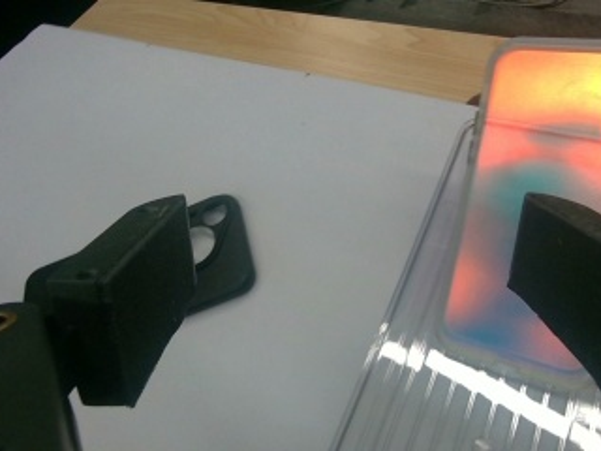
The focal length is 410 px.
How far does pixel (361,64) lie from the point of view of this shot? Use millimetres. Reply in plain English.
The distance from the camera to pixel (361,64) is 369 millimetres.

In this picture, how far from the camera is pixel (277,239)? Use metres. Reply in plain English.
From where the picture was taken, pixel (277,239) is about 0.271 metres away.

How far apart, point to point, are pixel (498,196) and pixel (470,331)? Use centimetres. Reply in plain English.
The distance separating pixel (498,196) and pixel (470,331) is roughly 6.9 centimetres.

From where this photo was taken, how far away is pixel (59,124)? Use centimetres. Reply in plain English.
Measured from the camera, pixel (59,124) is 41.0 centimetres away.

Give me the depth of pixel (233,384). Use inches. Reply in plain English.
In this image, the depth of pixel (233,384) is roughly 9.1 inches.

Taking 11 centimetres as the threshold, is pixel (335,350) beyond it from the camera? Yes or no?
yes

